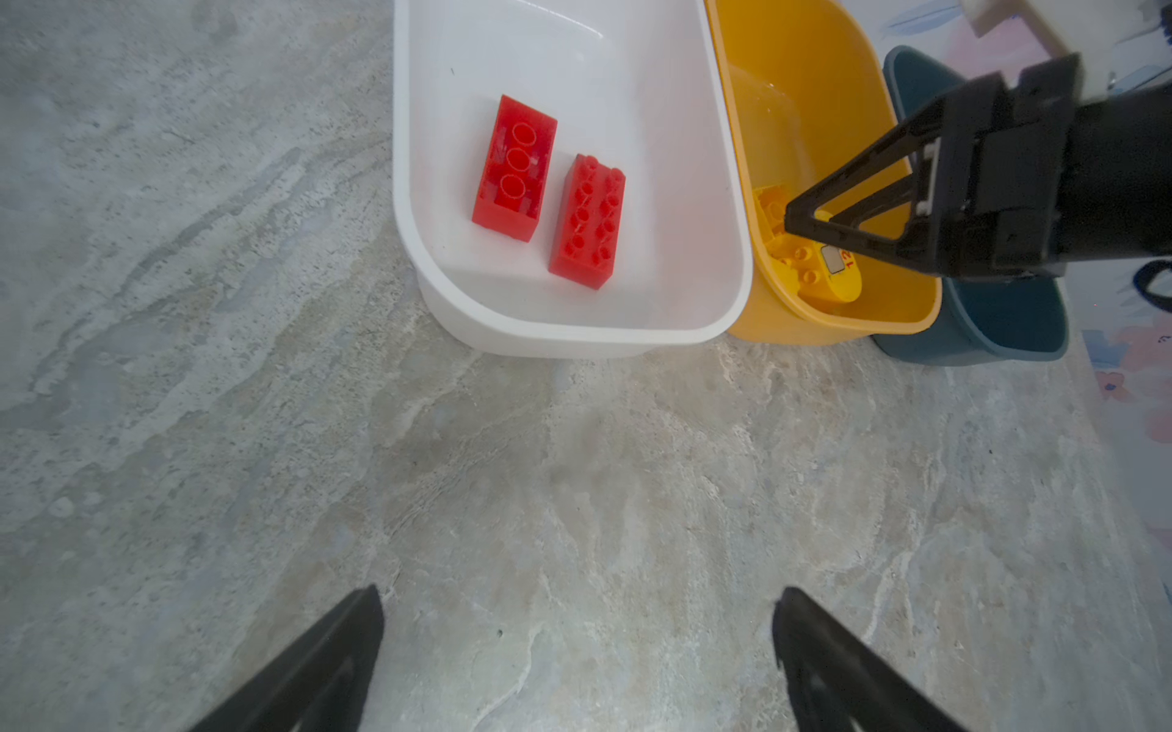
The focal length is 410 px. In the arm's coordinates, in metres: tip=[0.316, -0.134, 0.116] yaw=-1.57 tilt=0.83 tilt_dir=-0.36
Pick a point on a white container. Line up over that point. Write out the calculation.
White container: at (612, 64)
Going straight down, the gripper lands at: (487, 563)
Error right in the image ≈ 0.064 m
Error up in the image ≈ 0.294 m
Image right, in the arm's axes = (cos(yaw), sin(yaw)) = (cos(-1.57), sin(-1.57)) = (0.001, -1.000)
Image up, in the arm's axes = (-sin(yaw), cos(yaw)) = (1.000, 0.001)
Move = error right × image right + error up × image up = 0.064 × (0.001, -1.000) + 0.294 × (1.000, 0.001) = (0.294, -0.064) m
Goal = tip + move = (0.316, -0.134) + (0.294, -0.064) = (0.610, -0.198) m
Length of the move = √(0.294² + (-0.064)²) = 0.301 m
Lined up to begin with (within 0.02 m)? 0.301 ≥ 0.02, so no
